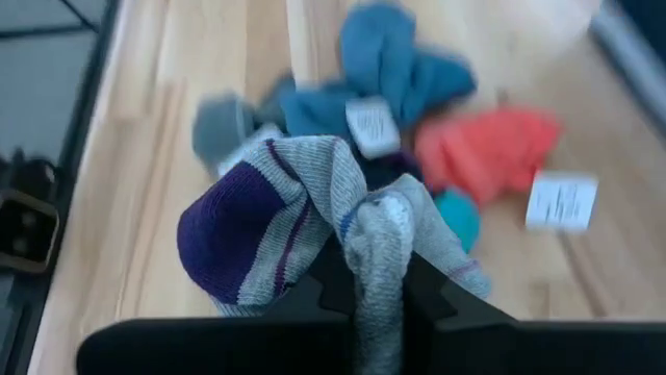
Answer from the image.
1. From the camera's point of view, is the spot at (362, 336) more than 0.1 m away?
no
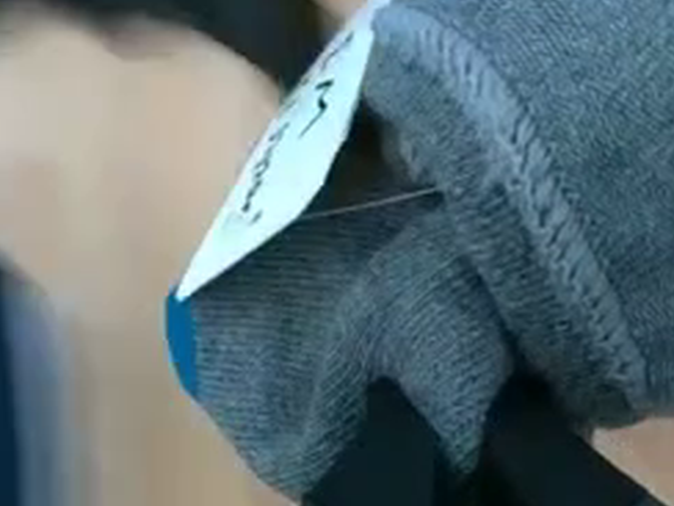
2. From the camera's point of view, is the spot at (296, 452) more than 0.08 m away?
yes
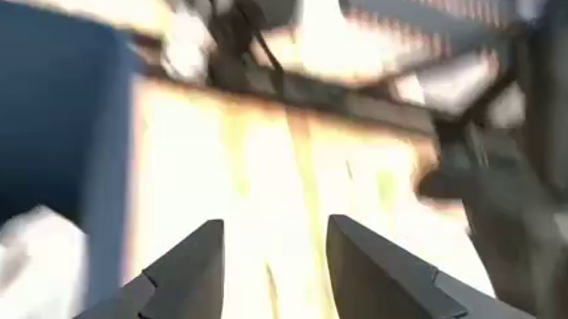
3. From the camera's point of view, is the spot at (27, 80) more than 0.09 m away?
yes
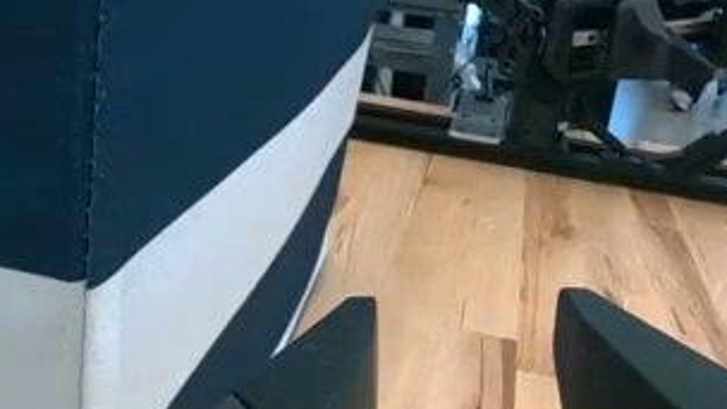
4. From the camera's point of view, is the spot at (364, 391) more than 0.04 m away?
yes
